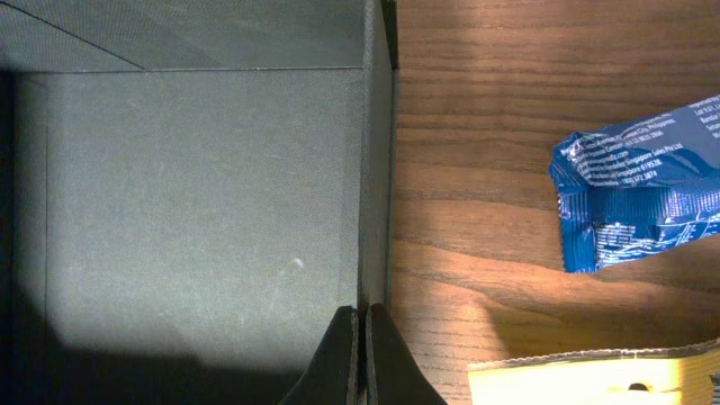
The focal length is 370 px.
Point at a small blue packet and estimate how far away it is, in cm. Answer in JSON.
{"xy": [636, 169], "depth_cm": 12.2}
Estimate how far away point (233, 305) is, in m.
0.177
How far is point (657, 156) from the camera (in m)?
0.119
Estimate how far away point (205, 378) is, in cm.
17.9
